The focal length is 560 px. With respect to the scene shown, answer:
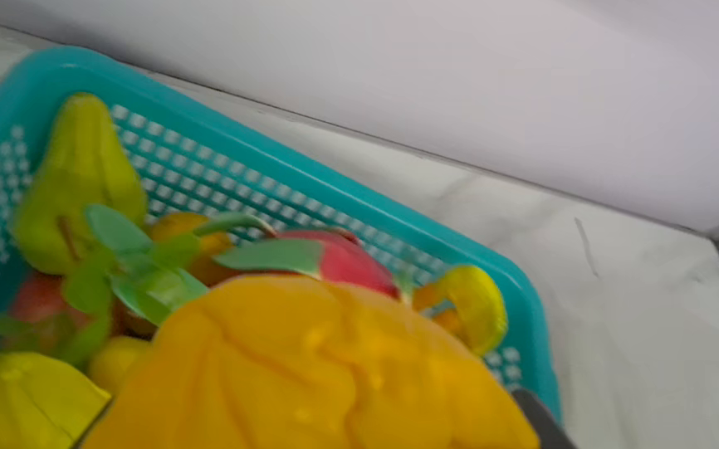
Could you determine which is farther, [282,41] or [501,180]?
[501,180]

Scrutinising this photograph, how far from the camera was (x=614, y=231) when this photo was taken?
0.70 meters

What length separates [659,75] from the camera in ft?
1.76

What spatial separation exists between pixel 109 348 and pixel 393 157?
1.149 feet

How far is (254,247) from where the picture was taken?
0.30 metres

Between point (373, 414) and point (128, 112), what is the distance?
0.29 meters

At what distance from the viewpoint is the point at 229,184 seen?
0.35 meters

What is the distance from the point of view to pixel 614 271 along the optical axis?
0.66m

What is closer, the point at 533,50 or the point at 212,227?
the point at 212,227

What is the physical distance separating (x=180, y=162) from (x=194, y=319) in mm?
277

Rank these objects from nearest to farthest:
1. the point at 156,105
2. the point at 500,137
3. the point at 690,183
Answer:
the point at 156,105 < the point at 500,137 < the point at 690,183

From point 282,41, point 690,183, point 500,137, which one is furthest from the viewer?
point 690,183

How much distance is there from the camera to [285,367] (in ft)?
0.23

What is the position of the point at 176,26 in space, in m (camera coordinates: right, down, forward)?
(-0.146, -0.147, 0.417)

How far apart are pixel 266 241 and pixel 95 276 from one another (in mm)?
84

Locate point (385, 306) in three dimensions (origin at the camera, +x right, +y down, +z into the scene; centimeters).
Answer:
(0.3, 1.0, 8.1)

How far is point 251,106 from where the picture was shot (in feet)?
1.61

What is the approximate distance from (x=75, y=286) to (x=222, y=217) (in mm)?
77

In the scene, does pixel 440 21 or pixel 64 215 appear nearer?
pixel 64 215

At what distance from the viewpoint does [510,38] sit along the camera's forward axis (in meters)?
0.47

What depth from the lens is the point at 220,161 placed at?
0.33 m

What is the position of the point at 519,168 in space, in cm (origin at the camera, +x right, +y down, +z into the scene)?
(17.8, -6.4, 64.4)

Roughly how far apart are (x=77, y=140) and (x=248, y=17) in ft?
0.60
